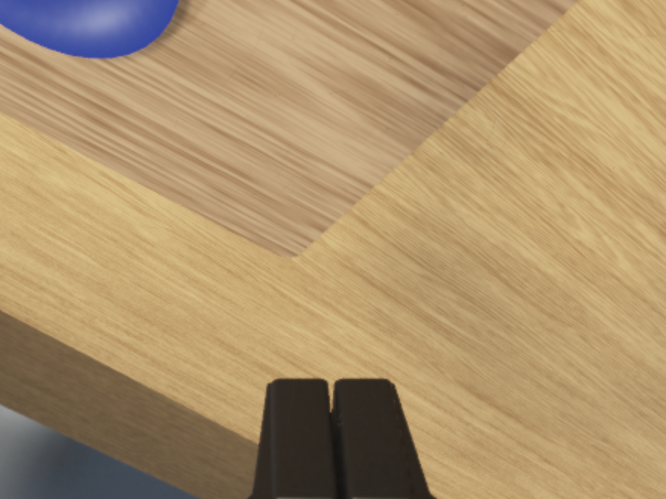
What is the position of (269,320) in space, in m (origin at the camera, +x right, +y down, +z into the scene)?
(-0.068, 0.074, 0.667)

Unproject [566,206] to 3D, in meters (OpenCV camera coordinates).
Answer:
(0.149, -0.029, 0.430)

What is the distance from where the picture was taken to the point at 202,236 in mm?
566

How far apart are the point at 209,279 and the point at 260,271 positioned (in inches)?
2.65

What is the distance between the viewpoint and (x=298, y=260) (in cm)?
56.1

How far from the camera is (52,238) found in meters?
0.639

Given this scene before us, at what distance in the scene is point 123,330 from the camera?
2.602ft

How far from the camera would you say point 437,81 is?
369 millimetres

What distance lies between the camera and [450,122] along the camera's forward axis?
1.291ft

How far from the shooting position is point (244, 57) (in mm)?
385

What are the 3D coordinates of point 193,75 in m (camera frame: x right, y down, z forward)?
(-0.091, -0.114, 0.407)

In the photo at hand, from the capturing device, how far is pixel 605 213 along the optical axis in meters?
0.428

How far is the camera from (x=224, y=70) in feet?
1.305
